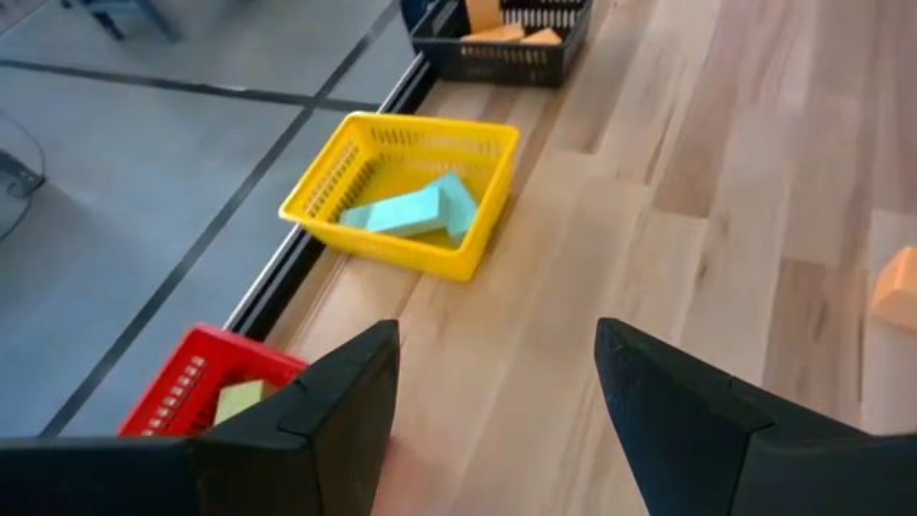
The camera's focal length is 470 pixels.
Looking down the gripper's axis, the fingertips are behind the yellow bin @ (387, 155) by 31.4 centimetres.
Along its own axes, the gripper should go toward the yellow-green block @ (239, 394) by 15.1 centimetres to the left and 12.3 centimetres down.
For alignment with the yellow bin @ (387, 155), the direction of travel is left.
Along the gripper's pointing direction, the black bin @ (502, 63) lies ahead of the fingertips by 35.8 centimetres.
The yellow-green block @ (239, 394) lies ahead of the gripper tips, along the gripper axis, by 14.9 centimetres.
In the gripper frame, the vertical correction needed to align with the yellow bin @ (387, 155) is 0.5 centimetres up.
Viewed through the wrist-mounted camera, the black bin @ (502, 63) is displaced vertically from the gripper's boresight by 8.1 centimetres up.
